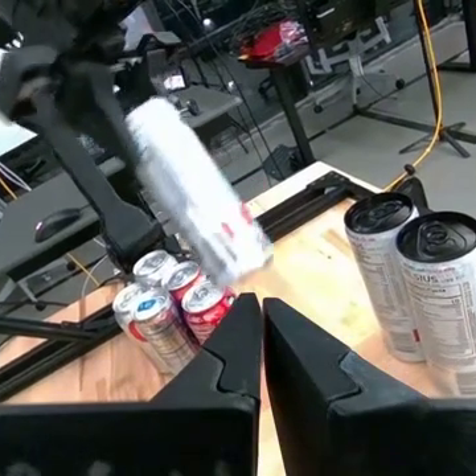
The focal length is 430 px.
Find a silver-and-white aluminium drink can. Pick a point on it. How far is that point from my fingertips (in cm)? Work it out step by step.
Where the fingertips would meet: pixel (270, 311), depth ≈ 10.9 cm
Silver-and-white aluminium drink can: pixel (181, 176), depth ≈ 32.6 cm
Ahead = object depth − fingertip depth = 32.6 − 10.9 = 21.7 cm
Right of the fingertips ≈ -4.7 cm
Down from the fingertips ≈ -6.5 cm
Total distance = √(ahead² + right² + down²) = √(21.7² + (-4.7)² + (-6.5)²) = 23.1 cm
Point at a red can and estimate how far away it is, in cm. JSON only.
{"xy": [208, 299], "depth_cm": 48.1}
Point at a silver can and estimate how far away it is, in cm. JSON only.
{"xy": [151, 269], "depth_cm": 58.8}
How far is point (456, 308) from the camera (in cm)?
28.6
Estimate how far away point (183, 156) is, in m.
0.329
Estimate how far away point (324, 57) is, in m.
3.465
